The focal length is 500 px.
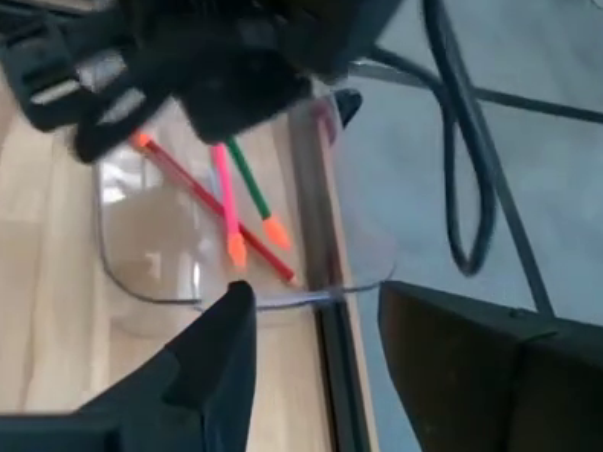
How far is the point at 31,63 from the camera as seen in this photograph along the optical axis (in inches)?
8.68

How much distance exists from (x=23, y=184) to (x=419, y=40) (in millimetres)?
2063

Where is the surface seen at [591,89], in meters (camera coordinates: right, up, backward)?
(1.471, 0.695, -2.553)

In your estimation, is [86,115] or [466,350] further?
[86,115]

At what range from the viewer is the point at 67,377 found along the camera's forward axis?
0.960 ft

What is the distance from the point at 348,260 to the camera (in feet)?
1.30

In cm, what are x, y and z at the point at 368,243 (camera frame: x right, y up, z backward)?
(5.5, -1.4, -41.4)

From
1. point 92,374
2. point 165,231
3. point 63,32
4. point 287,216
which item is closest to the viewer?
point 63,32

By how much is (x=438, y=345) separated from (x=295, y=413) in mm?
283

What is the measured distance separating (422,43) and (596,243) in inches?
42.73

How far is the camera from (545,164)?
2.11 m

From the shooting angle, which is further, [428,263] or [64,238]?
[428,263]

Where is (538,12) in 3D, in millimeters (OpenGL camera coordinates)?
(1269, 1146, -2684)

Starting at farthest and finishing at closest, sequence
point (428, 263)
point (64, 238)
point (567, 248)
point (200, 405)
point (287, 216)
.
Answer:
point (567, 248)
point (428, 263)
point (287, 216)
point (64, 238)
point (200, 405)

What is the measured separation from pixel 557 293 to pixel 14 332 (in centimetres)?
188.1

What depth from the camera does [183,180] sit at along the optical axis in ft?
1.24

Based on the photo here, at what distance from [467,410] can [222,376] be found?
0.114ft

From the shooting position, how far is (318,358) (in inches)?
14.28

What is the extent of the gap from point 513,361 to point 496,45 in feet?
8.63

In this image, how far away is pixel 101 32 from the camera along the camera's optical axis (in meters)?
0.23

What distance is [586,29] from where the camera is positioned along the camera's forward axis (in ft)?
9.24

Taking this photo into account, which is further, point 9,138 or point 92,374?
point 9,138

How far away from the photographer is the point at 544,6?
2.74 meters
